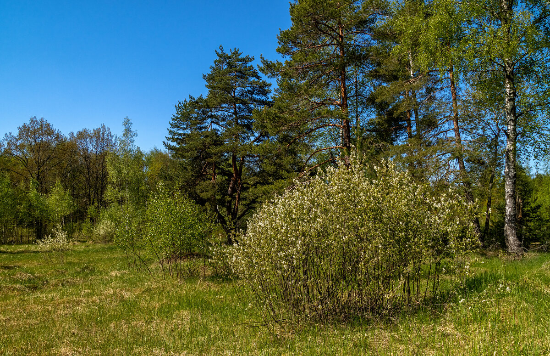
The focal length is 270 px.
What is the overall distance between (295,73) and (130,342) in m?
12.4

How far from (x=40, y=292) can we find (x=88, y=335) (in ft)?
17.9

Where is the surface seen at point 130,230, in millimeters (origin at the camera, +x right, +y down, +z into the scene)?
(-6801, 2465, 12750)

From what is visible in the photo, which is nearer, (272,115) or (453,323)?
(453,323)

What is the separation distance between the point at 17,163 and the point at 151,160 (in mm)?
17053

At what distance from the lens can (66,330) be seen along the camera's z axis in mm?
5746

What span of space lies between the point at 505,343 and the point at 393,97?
1324 centimetres

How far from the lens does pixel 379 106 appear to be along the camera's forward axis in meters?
16.5

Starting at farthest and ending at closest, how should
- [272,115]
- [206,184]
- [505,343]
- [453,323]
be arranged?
[206,184] > [272,115] > [453,323] > [505,343]

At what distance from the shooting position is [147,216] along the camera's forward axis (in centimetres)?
1293

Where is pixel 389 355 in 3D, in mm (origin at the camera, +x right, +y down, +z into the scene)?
(1564, 2420, 3697)

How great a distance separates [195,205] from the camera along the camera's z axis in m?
12.3

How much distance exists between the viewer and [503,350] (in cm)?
320

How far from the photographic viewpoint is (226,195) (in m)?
20.6

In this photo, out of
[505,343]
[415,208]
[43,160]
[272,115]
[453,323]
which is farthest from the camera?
[43,160]

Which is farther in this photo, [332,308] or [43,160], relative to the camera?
[43,160]

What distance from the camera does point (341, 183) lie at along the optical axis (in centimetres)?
515

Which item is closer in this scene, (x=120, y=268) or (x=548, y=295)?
(x=548, y=295)

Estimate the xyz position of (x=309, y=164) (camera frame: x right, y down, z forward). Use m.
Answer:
(2.26, -0.87, 17.69)

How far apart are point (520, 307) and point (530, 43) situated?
31.9ft

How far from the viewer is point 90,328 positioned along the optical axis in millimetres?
5988

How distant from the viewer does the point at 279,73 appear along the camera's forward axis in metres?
14.1

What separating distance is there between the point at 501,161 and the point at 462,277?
1253 centimetres
